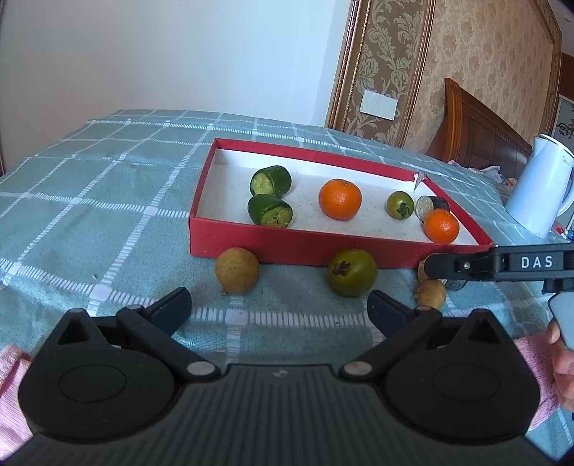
[request] If you average the pixel positions of the small longan near [430, 293] and the brown longan near [236, 270], is the result to the left or right of the brown longan near [236, 270]?
[reply] Right
[request] To place a cup beside the brown longan near [236, 270] on the side away from the small longan near [430, 293], should it go left or right of the brown longan near [236, 270] in the image?
[reply] Left
